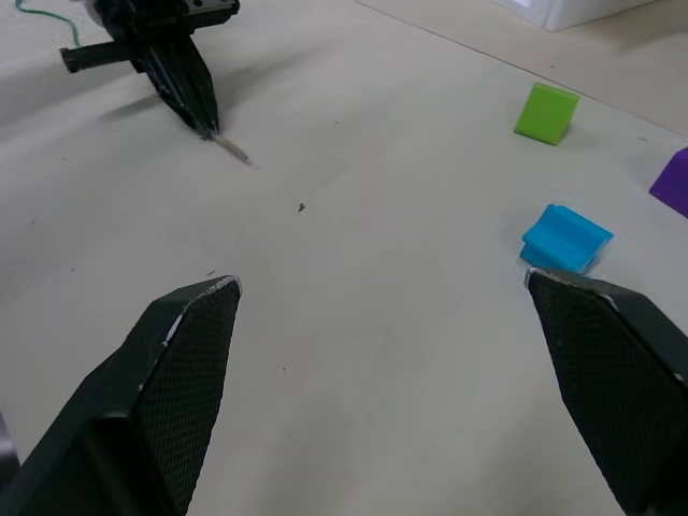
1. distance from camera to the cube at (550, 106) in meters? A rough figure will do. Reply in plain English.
Looks like 0.26 m.
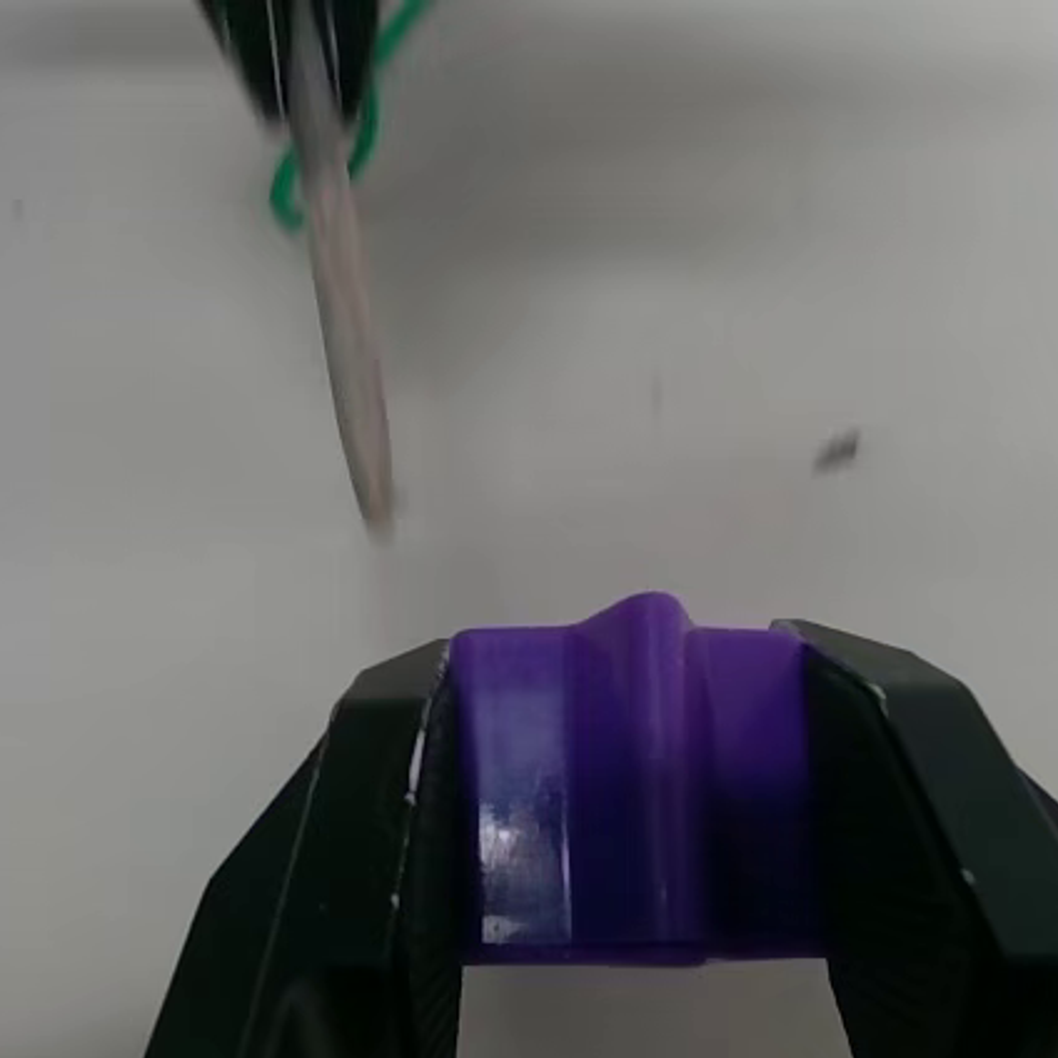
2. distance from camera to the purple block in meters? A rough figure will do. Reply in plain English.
Looks like 0.08 m.
